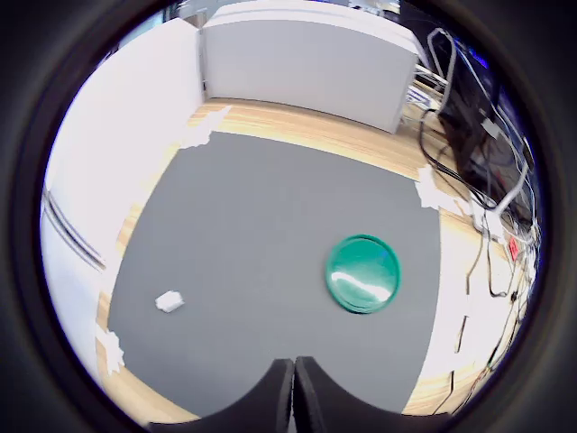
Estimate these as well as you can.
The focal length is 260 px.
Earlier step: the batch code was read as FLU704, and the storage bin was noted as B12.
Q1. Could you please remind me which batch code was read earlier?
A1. FLU704

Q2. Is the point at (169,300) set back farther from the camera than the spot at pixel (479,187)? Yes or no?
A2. No

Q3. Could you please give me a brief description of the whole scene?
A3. A grey work surface lies on a light wooden table, with a round green object and a small white object resting on it. White panels or boxes stand at the back and left, and cables are tangled along the right. Dark gripper fingers reach in from the bottom edge.

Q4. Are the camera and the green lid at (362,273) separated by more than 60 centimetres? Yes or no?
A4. No

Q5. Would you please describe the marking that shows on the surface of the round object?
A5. A bright, whitish streak of glare runs across its shiny surface.

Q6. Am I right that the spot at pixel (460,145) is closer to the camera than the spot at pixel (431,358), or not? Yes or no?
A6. No

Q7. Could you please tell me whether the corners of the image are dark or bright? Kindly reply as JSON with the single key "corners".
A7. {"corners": "dark"}

